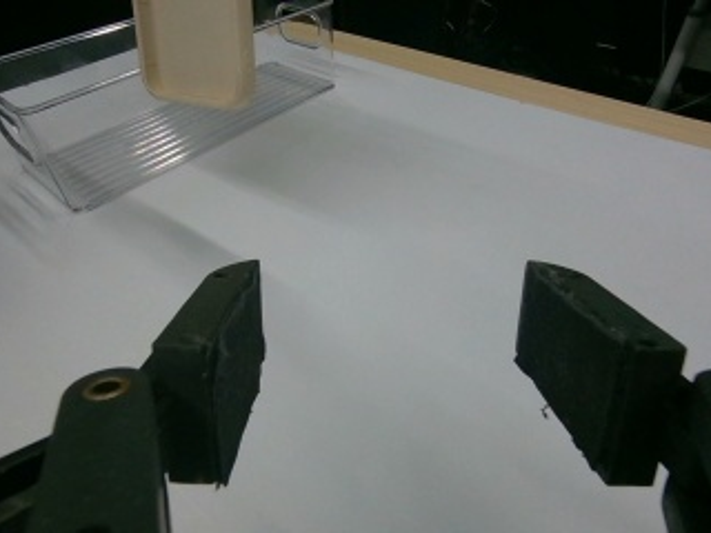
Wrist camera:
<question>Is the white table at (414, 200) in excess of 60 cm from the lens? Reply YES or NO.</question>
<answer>NO.</answer>
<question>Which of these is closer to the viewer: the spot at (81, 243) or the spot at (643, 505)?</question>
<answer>The spot at (643, 505).</answer>
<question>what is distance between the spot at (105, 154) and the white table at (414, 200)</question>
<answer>Approx. 23.4 cm.</answer>
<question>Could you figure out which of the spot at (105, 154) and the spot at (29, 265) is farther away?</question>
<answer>The spot at (105, 154).</answer>
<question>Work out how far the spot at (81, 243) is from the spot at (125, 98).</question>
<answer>Approx. 9.9 cm.</answer>
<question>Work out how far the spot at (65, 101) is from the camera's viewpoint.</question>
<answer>Approx. 27.4 cm.</answer>
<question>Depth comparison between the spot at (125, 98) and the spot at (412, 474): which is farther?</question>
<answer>The spot at (125, 98).</answer>
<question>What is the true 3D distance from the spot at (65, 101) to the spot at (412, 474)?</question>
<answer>Approx. 27.2 cm.</answer>
